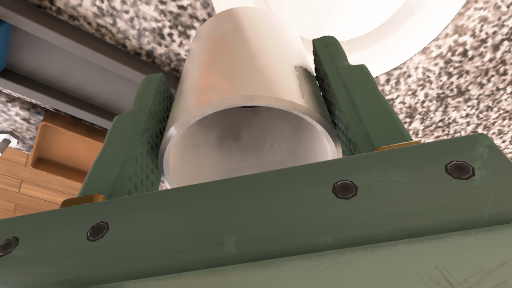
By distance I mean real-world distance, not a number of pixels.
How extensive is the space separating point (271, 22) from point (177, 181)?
8.5 cm

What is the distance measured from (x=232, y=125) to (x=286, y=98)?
3.47 inches

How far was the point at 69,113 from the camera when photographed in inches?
15.07

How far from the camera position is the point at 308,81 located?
0.12m

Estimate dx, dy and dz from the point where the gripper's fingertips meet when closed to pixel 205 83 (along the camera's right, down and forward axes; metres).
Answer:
(-0.011, 0.011, -0.037)

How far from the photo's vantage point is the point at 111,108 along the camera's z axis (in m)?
0.40

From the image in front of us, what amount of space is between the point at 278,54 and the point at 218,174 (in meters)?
0.07

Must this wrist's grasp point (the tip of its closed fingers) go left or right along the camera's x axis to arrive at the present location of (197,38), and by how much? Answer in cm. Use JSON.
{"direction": "left", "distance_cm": 2.1}

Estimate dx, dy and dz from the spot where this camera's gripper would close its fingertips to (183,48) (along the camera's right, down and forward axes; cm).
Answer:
(-7.5, -7.5, 21.2)

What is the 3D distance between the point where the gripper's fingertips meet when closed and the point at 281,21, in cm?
3.6

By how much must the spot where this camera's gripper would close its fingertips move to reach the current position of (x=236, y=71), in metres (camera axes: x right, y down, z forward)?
(0.000, 0.007, -0.037)

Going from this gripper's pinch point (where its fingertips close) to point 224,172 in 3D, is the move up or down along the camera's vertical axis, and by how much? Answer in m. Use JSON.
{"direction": "down", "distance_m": 0.046}

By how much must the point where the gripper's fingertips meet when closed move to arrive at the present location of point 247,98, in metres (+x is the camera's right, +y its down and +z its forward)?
(0.004, 0.018, -0.049)

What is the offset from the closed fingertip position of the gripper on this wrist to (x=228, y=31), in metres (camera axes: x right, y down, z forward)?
(-0.005, -0.017, -0.010)

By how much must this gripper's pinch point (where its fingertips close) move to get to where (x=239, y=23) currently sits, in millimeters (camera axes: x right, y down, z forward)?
(0, -22, -5)

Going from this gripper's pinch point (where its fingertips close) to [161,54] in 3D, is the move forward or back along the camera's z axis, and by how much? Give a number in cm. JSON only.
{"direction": "forward", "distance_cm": 21.6}

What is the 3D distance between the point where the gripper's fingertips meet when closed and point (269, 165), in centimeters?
4.8

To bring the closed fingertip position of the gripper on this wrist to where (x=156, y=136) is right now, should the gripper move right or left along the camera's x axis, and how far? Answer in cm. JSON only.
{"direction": "left", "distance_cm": 3.2}

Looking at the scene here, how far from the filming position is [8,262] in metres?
0.07

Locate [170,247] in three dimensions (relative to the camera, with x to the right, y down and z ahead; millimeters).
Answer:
(-16, 19, 59)
